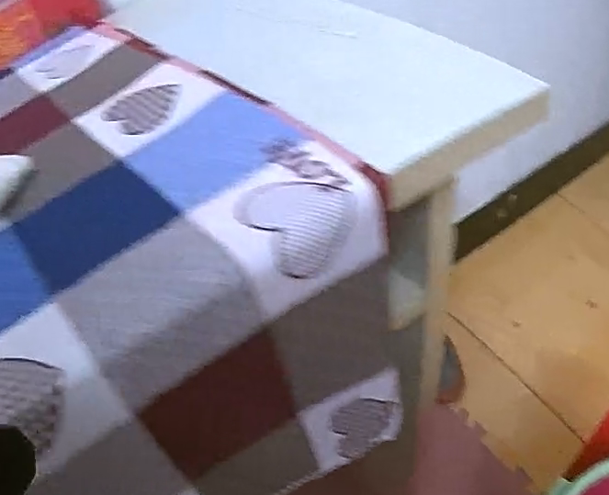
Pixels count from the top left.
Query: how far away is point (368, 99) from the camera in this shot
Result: 31 centimeters
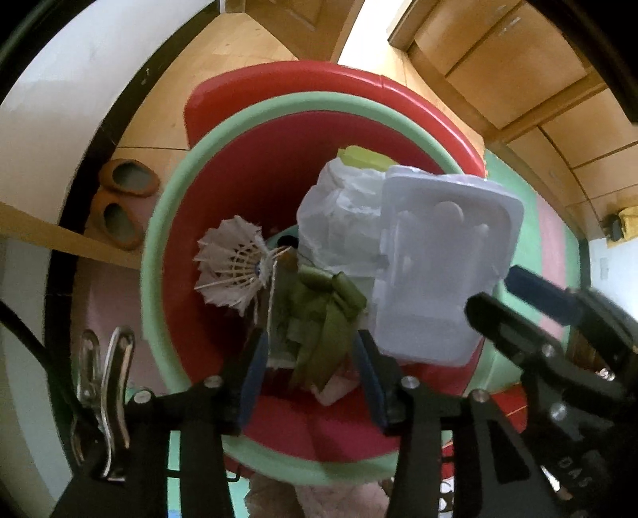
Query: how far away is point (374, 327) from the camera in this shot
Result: 14 centimeters
